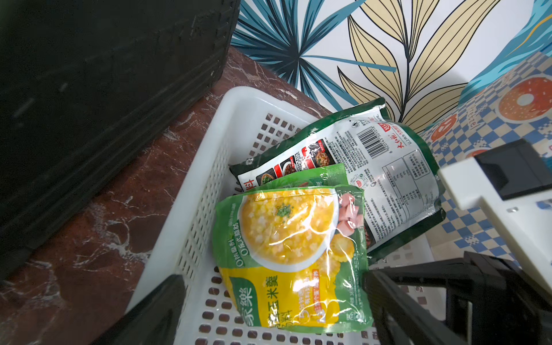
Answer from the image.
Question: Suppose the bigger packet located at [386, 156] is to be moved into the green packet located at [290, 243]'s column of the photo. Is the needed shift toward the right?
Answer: no

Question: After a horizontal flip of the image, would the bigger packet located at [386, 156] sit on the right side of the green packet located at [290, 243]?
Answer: no

